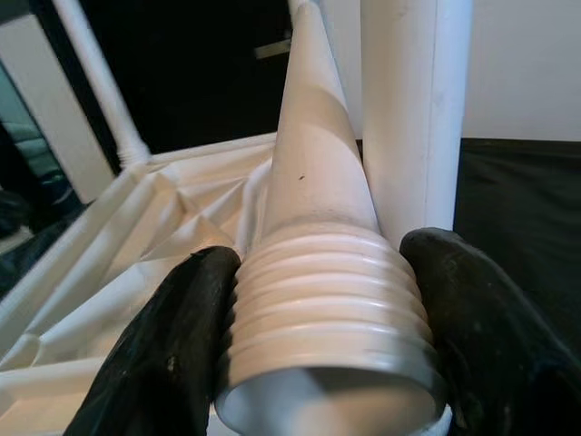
From the viewpoint of this photo, pixel (247, 278) is 7.5 cm away.
The camera's distance to pixel (352, 263) comes out to 7.1 cm.
Between pixel (313, 224) and pixel (95, 270), the one lying at greater depth is pixel (95, 270).
The z-distance from the camera to pixel (133, 250) is 37.0 cm.
From the lens, pixel (322, 198) is about 9.5 cm away.
Straight-line distance, pixel (133, 250) to pixel (352, 263): 34.5 cm.
The estimated distance from pixel (95, 270) to pixel (431, 225) is 32.6 cm.
Pixel (431, 225) appears at a camera distance of 10.4 cm.
